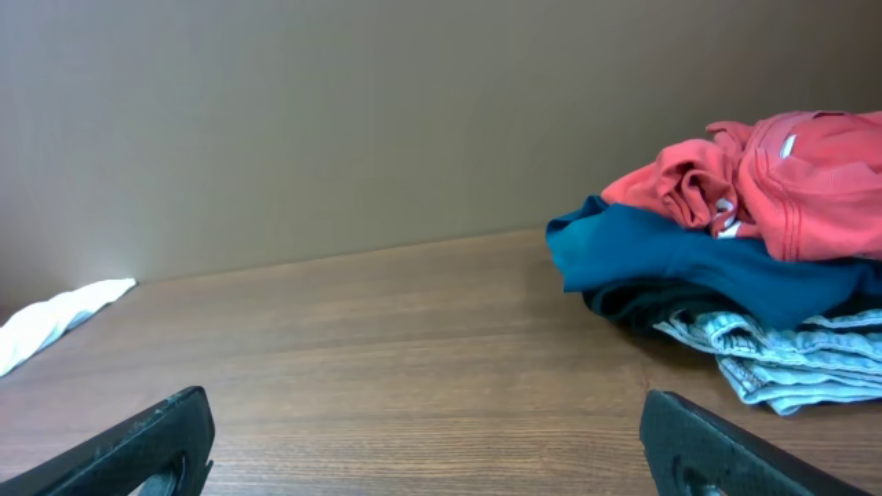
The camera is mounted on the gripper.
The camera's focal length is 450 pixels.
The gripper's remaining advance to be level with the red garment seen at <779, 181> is 9 inches.
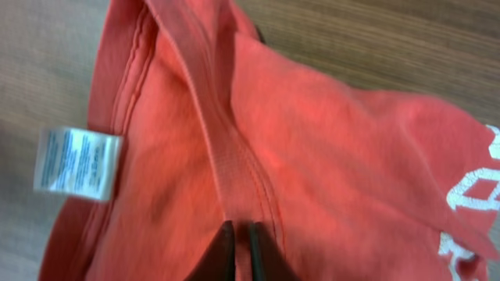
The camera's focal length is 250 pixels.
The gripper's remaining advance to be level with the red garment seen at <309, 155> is 2 inches.
